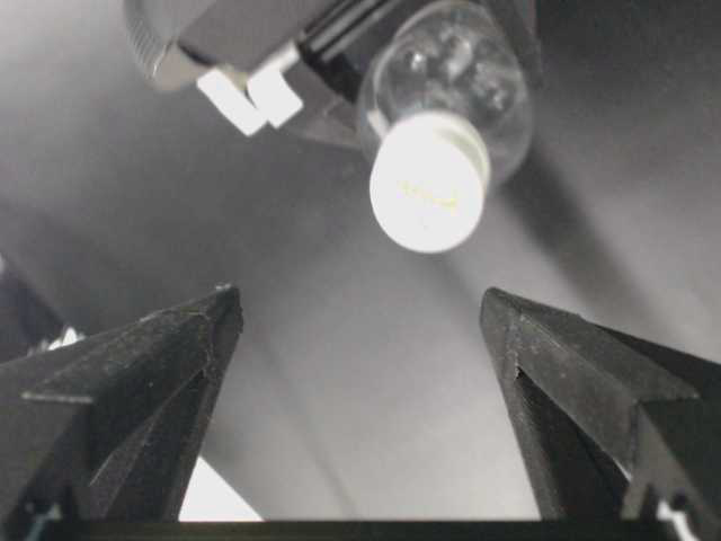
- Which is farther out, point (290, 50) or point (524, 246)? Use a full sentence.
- Seen from the camera, of point (290, 50) and point (524, 246) the further one is point (524, 246).
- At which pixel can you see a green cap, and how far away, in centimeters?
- No green cap in view, so I can't say.
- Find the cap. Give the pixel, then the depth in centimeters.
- (430, 179), 19.8 cm
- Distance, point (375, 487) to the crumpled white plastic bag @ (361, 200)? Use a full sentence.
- I'd need a view that shows the crumpled white plastic bag, and this one doesn't.
